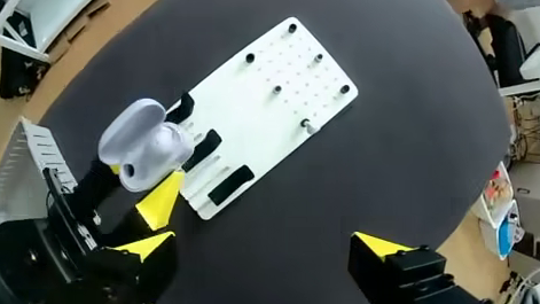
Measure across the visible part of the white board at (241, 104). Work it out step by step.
Actual span ≈ 15.9 cm
Edges: (216, 70), (284, 160)
Span in pixels = sqrt((284 - 216)^2 + (160 - 70)^2) = 113 px
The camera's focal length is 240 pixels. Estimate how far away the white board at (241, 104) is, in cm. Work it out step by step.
Distance = focal length * actual span / span in pixels = 240 * 15.9 / 113 = 33.8 cm
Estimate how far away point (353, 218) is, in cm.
35.2
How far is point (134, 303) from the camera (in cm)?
6.2
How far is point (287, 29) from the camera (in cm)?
33.1
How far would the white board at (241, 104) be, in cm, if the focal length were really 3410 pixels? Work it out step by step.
Distance = focal length * actual span / span in pixels = 3410 * 15.9 / 113 = 479.8 cm
